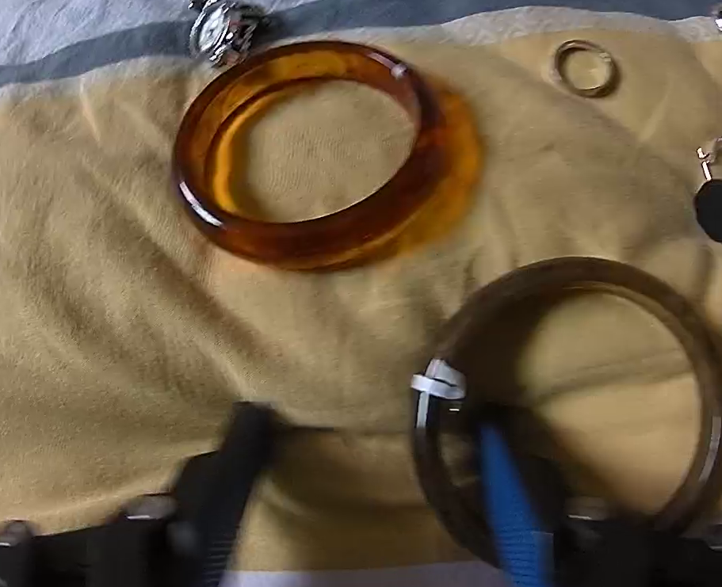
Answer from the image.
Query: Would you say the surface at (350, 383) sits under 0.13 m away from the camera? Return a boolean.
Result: True
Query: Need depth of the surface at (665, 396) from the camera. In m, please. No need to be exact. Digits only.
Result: 0.09
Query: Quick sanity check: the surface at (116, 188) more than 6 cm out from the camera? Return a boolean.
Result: True
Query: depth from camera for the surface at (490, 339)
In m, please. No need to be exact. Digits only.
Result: 0.10
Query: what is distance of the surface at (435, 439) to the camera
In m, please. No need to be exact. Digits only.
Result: 0.09
